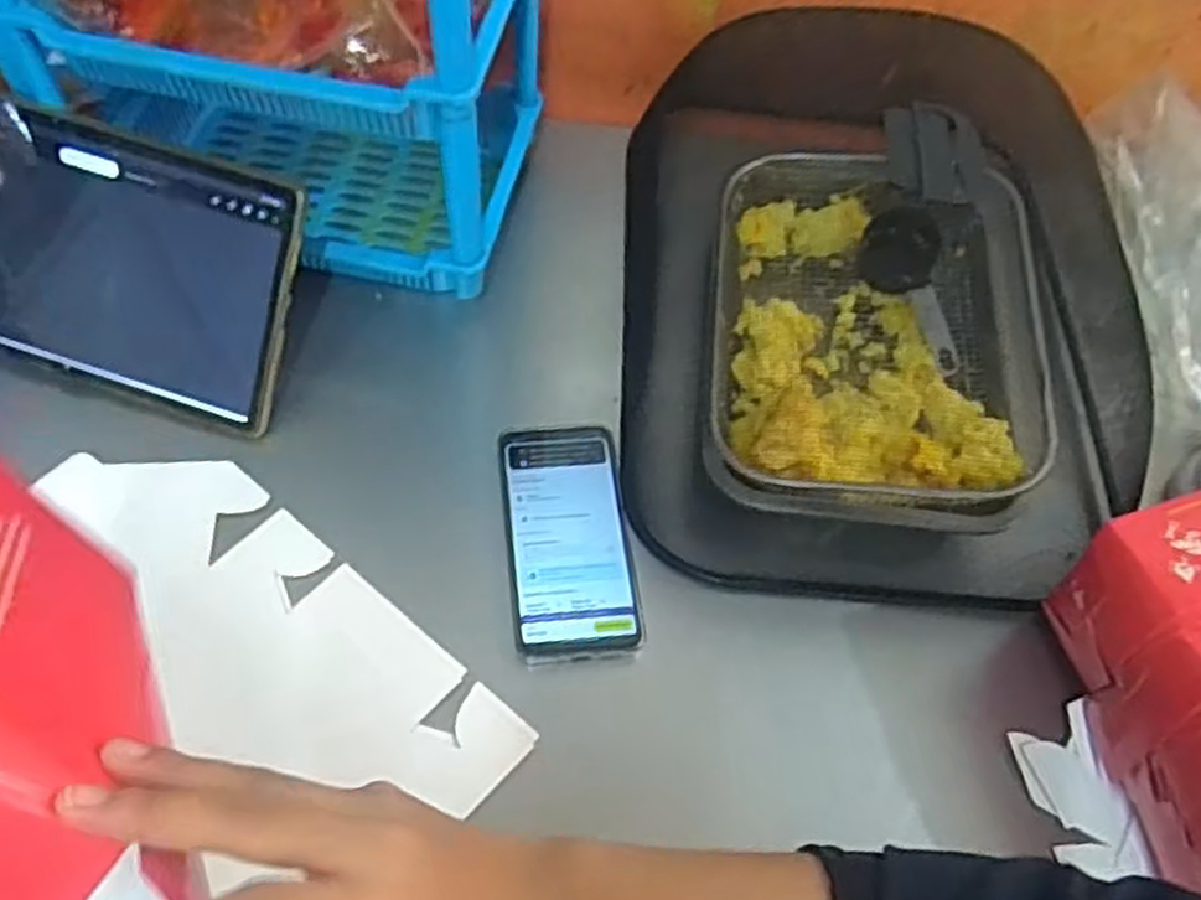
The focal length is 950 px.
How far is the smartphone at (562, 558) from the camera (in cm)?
62.1
